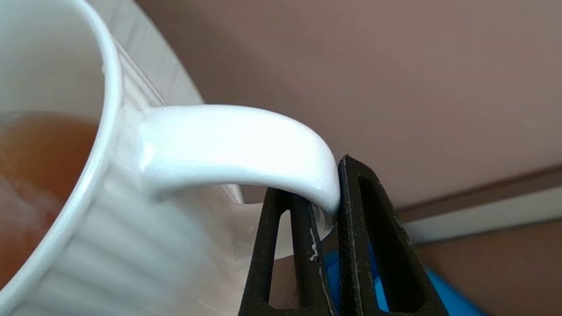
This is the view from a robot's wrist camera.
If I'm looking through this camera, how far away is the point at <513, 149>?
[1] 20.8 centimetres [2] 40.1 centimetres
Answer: [2] 40.1 centimetres
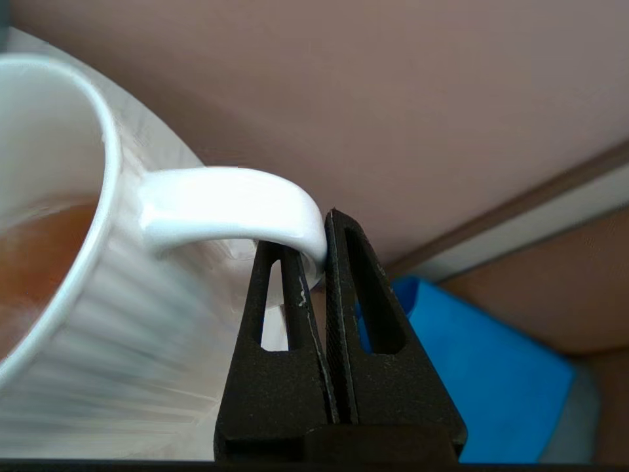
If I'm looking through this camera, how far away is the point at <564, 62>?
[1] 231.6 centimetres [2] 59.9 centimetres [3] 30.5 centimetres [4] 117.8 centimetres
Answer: [3] 30.5 centimetres
